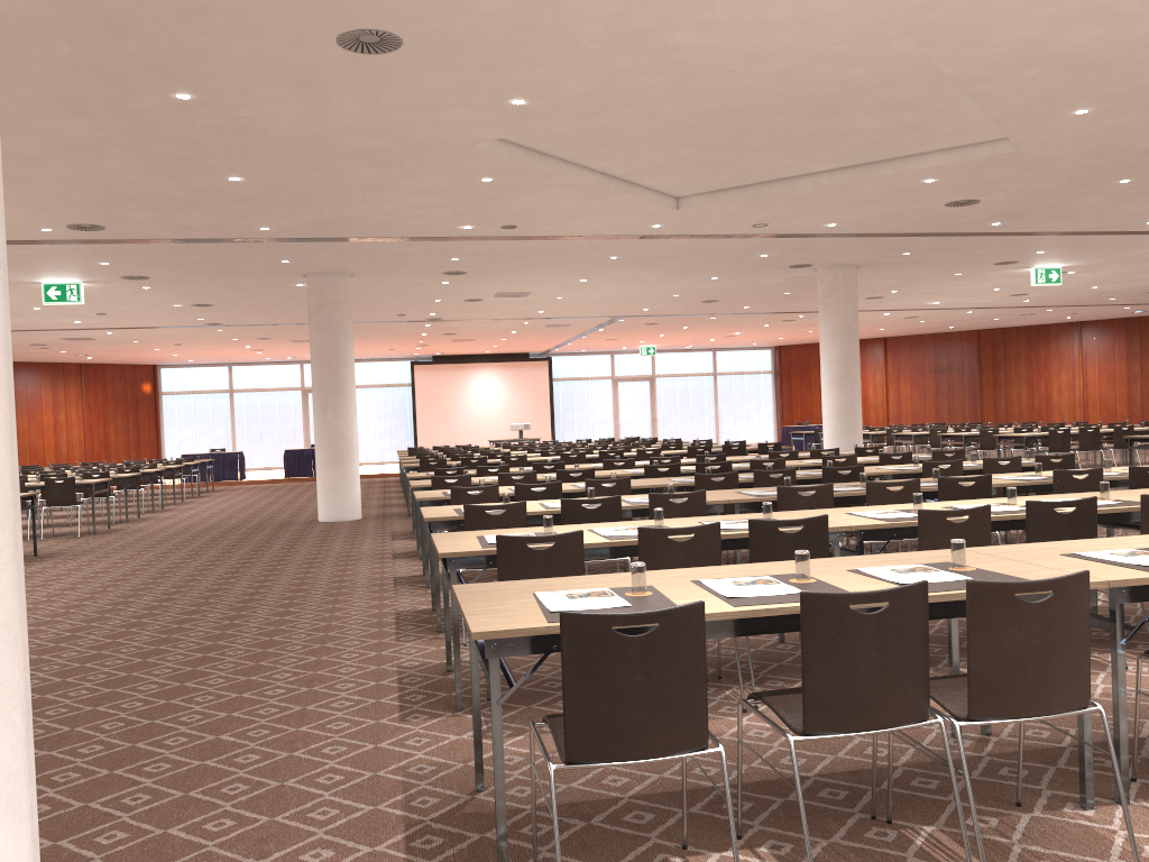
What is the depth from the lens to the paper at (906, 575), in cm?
384.1
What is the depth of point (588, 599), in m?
3.597
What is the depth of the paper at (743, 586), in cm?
371.5
